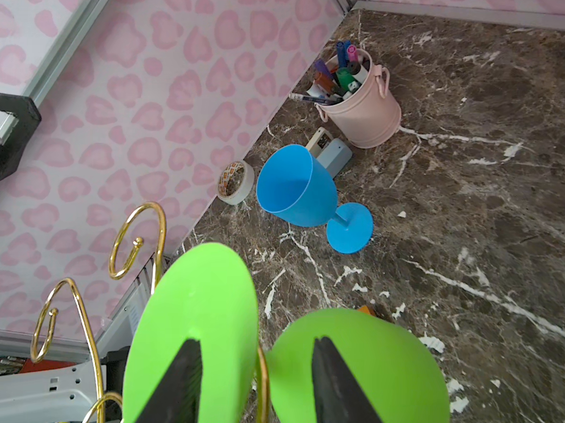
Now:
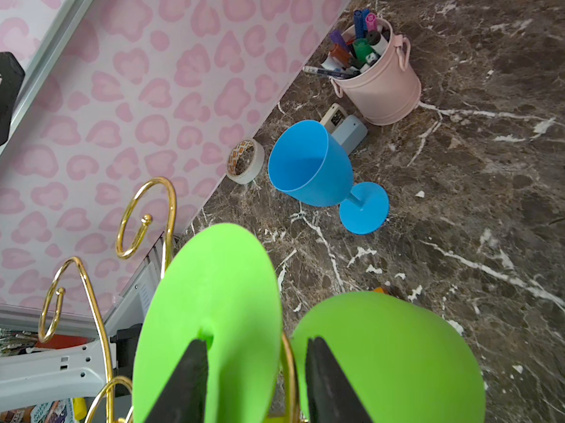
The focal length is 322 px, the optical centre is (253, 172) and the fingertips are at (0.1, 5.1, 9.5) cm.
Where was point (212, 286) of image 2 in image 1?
[199, 301]
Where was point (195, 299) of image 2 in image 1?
[182, 312]
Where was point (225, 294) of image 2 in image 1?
[211, 309]
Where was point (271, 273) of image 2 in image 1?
[250, 289]
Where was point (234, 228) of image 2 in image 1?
[221, 248]
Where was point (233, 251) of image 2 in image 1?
[219, 270]
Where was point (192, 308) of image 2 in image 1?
[180, 321]
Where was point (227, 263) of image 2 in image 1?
[213, 282]
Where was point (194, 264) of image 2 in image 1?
[182, 283]
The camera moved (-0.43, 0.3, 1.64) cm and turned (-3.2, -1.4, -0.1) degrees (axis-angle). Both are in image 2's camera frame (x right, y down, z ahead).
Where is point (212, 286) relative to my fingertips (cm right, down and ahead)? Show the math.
Match in image 1: (199, 301)
Lens distortion: small
Without the rotation = (199, 301) rotated by (3.2, 1.4, 0.1) degrees = (208, 280)
Parallax in y = 280 − 286 = -6 px, too small to triangulate
Estimated depth ≈ 11.4 cm
Right of the camera ≈ -1.4 cm
Down from the camera ≈ 3.8 cm
From the fingertips = (right, down, depth) − fingertips = (-1.4, 3.8, 11.4) − (0.1, 5.1, 9.5) = (-1.5, -1.3, 1.9) cm
Between the fingers? no
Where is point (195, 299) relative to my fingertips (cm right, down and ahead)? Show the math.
Match in image 1: (182, 312)
Lens distortion: small
Without the rotation = (182, 312) rotated by (3.2, 1.4, 0.1) degrees = (191, 290)
Parallax in y = 290 − 299 = -9 px, too small to triangulate
Estimated depth ≈ 11.9 cm
Right of the camera ≈ -2.2 cm
Down from the camera ≈ 4.4 cm
From the fingertips = (right, down, depth) − fingertips = (-2.2, 4.4, 11.9) − (0.1, 5.1, 9.5) = (-2.3, -0.7, 2.4) cm
Between the fingers? no
